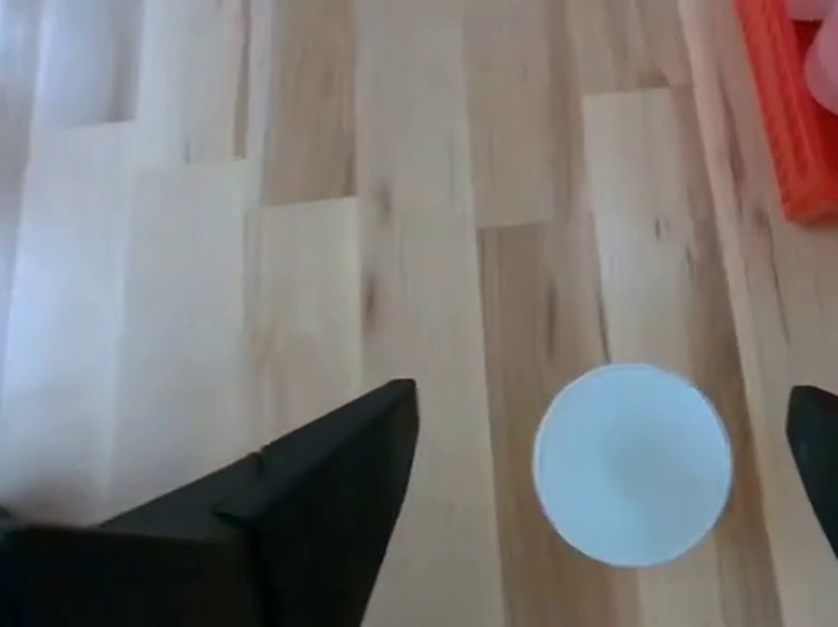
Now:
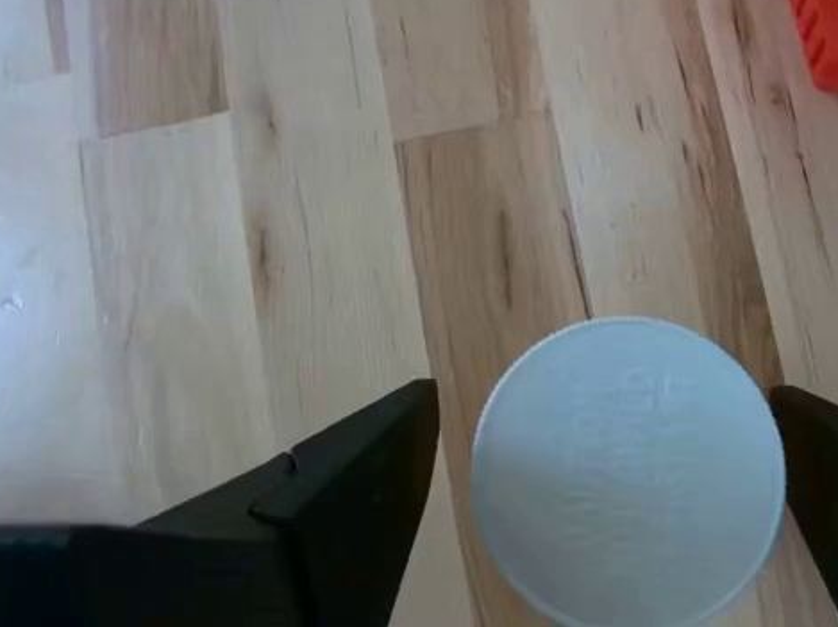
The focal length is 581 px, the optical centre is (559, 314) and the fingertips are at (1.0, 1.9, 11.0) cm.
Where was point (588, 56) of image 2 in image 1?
[623, 180]
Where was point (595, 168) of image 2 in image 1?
[622, 261]
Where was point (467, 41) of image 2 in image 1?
[536, 161]
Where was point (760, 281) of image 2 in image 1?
[737, 350]
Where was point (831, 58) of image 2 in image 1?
[796, 201]
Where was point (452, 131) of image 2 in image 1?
[520, 224]
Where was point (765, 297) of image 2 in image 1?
[740, 362]
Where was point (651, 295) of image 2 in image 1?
[655, 354]
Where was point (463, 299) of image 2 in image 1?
[517, 346]
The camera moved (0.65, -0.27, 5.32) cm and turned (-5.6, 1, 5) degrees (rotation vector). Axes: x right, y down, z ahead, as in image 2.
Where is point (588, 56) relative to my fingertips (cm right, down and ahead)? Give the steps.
Match in image 1: (623, 180)
Lens distortion: small
Corrected for the turn = (623, 180) rotated by (5.6, -1, -5) degrees = (600, 114)
Parallax in y = 114 - 56 = 58 px
Pixels from centre = 114 - 314 = -200 px
Depth = (focal length · move down - pixels from centre · move ahead) / parallax = (581 · (-0.27) - (-200) · 5.32) / 58 = (-156.87 - (-1064)) / 58 = 907.13 / 58 = 15.6 cm
Right of the camera = (x - centre x) · depth / focal length = (588 - 559) · 15.6 / 581 = 0.8 cm
Down from the camera = (y - centre y) · depth / focal length = (56 - 314) · 15.6 / 581 = -6.9 cm
From the fingertips = (right, down, depth) - fingertips = (0.8, -6.9, 15.6) - (1.0, 1.9, 11.0) = (-0.2, -8.8, 4.6) cm
Is that point where the fingertips would close? no
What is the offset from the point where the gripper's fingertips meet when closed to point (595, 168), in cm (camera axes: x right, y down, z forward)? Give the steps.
Match in image 1: (622, 261)
Lens distortion: small
Corrected for the turn = (622, 261) rotated by (5.6, -1, -5) degrees = (605, 198)
Parallax in y = 198 - 168 = 30 px
Pixels from centre = 198 - 314 = -116 px
Depth = (focal length · move down - pixels from centre · move ahead) / parallax = (581 · (-0.27) - (-116) · 5.32) / 30 = (-156.87 - (-617.12)) / 30 = 460.25 / 30 = 15.3 cm
Right of the camera = (x - centre x) · depth / focal length = (595 - 559) · 15.3 / 581 = 0.9 cm
Down from the camera = (y - centre y) · depth / focal length = (168 - 314) · 15.3 / 581 = -3.8 cm
From the fingertips = (right, down, depth) - fingertips = (0.9, -3.8, 15.3) - (1.0, 1.9, 11.0) = (-0.1, -5.7, 4.3) cm
Is that point where the fingertips would close? no
